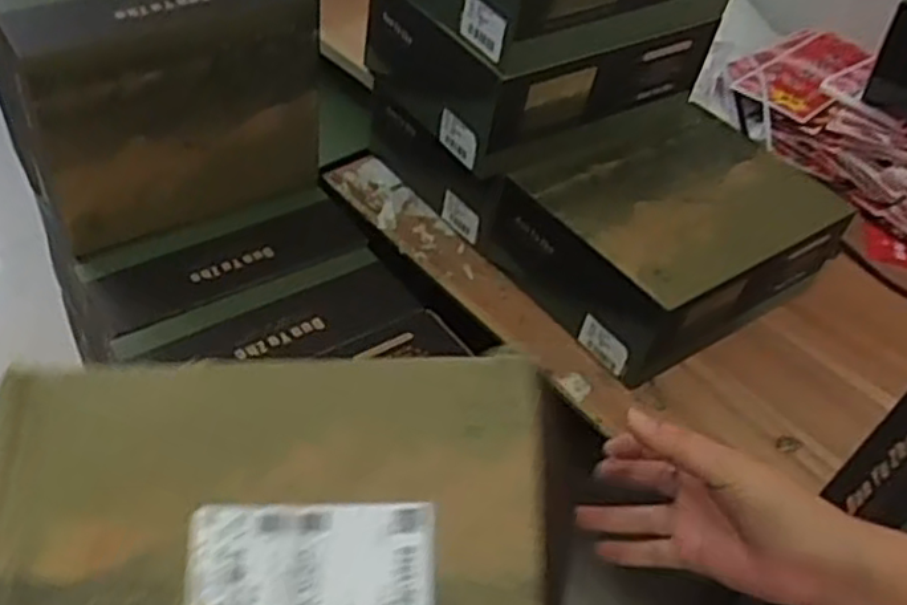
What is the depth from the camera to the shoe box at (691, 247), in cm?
100.1
